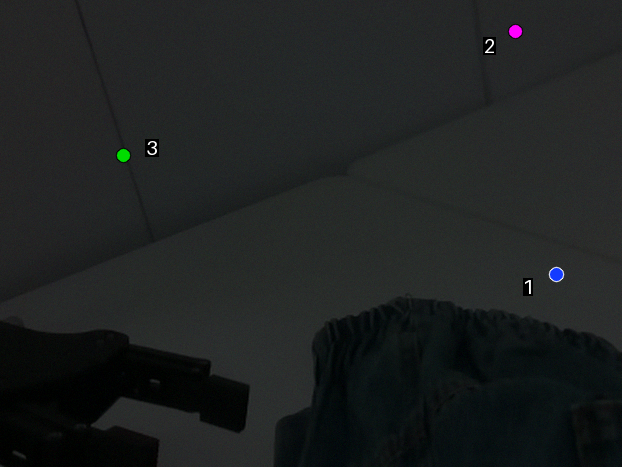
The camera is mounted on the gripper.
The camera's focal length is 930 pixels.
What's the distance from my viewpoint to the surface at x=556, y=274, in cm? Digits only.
61.8
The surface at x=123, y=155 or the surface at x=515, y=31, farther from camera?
surface at x=515, y=31
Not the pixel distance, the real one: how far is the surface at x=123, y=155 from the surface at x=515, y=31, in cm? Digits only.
43.8
